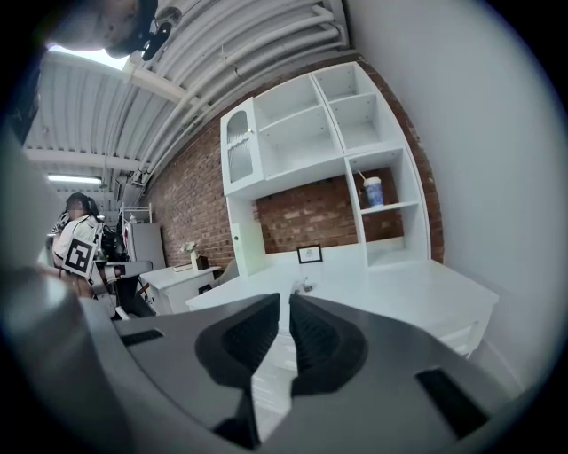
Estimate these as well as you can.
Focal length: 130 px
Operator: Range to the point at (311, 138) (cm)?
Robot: It's about 80.2 centimeters away.
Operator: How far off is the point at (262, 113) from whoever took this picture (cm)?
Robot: About 75.9 centimeters.
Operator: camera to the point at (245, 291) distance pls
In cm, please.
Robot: It's roughly 53.3 centimeters from the lens.
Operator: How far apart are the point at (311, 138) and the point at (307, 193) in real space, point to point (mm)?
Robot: Estimated: 383 millimeters.
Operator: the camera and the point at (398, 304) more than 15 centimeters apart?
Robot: yes
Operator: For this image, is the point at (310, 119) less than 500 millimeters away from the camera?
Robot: no
